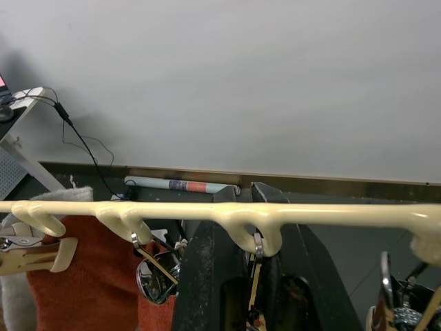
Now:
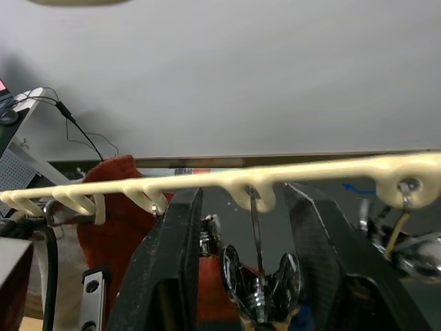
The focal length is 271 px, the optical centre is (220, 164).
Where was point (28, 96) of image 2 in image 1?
[27, 94]
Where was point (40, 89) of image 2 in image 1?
[40, 88]
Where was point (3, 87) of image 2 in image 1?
[3, 83]
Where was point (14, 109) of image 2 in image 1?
[11, 106]
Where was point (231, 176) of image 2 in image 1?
moved
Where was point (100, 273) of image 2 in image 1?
moved
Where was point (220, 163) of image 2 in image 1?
[215, 178]
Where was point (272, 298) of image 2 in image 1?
on the gripper
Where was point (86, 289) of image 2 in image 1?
moved
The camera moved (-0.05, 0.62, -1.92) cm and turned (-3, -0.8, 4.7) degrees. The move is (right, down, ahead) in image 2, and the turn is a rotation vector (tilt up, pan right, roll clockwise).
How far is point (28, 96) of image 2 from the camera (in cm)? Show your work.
Same point in image 1: (27, 94)
Lens distortion: small
Corrected for the turn = (27, 94) rotated by (3, 0.8, -4.7) degrees = (24, 96)
Parallax in x = 24 - 28 = -4 px, too small to triangulate
Depth by eye ~ 94.3 cm
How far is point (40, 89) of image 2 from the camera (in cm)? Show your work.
Same point in image 1: (40, 88)
Lens distortion: small
Corrected for the turn = (40, 88) rotated by (3, 0.8, -4.7) degrees = (37, 88)
Parallax in x = 37 - 40 = -3 px, too small to triangulate
Depth by eye ~ 94.9 cm
